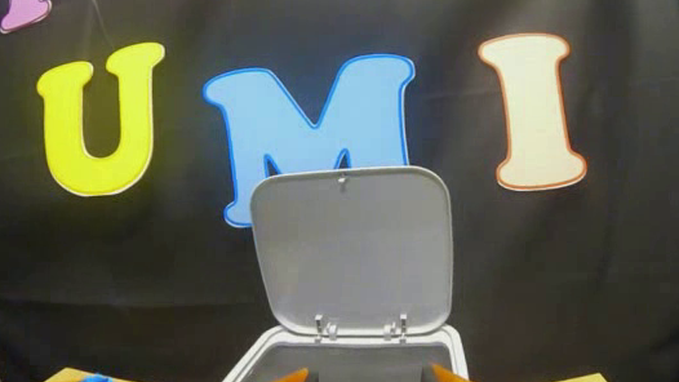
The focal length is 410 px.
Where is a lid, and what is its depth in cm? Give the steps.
Pixel: (349, 223)
Edge pixels: (258, 261), (451, 246)
Apparent size = sqrt((451 - 258)^2 + (261 - 246)^2) = 194 px
True size: about 20.0 cm
Distance from the camera = focal length * true size / apparent size = 410 * 20.0 / 194 = 42.3 cm
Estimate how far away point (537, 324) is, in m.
0.682
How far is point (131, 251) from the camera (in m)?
0.660
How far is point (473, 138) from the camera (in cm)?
64.7
